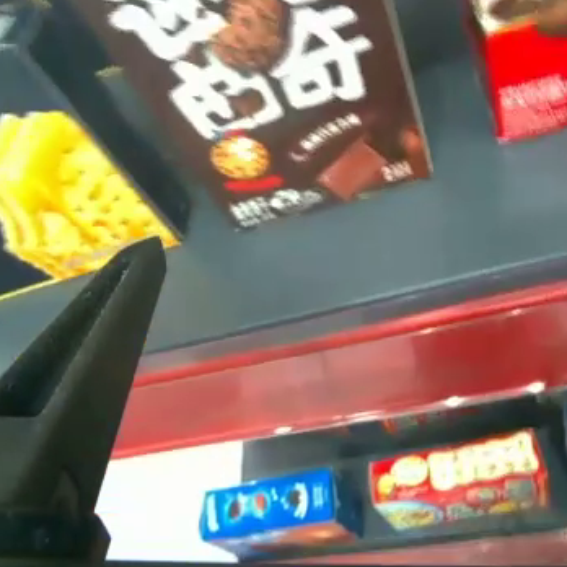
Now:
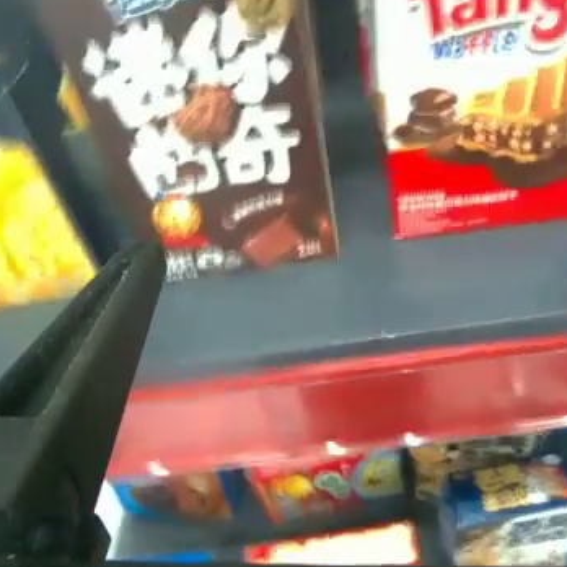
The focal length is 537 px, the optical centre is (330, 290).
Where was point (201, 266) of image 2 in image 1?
[276, 205]
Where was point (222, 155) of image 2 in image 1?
[278, 76]
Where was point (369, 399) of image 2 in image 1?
[484, 347]
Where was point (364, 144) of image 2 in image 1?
[453, 25]
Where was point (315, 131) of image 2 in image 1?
[388, 23]
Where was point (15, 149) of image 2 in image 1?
[50, 111]
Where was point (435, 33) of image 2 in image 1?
out of view
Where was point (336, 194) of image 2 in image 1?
[422, 99]
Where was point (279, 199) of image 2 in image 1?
[354, 118]
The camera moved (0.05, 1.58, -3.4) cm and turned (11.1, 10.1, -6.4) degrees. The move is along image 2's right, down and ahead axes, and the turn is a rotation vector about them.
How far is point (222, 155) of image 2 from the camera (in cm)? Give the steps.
In image 1: (278, 76)
Lens distortion: small
With the camera's turn undone = (278, 76) rotated by (-11.1, -10.1, 6.4) degrees = (204, 176)
Parallax in y = 176 - 155 = 21 px
Pixels from centre = 176 - 290 = -114 px
Depth = (focal length * move down - pixels from centre * move ahead) / parallax = (537 * 1.58 - (-114) * (-3.4)) / 21 = (848.46 - 387.6) / 21 = 460.86 / 21 = 21.9 cm
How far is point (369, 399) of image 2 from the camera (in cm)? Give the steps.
In image 1: (484, 347)
Lens distortion: small
With the camera's turn undone = (484, 347) rotated by (-11.1, -10.1, 6.4) degrees = (377, 464)
Parallax in y = 464 - 399 = 65 px
Pixels from centre = 464 - 290 = 174 px
Depth = (focal length * move down - pixels from centre * move ahead) / parallax = (537 * 1.58 - 174 * (-3.4)) / 65 = (848.46 - (-591.6)) / 65 = 1440.06 / 65 = 22.2 cm
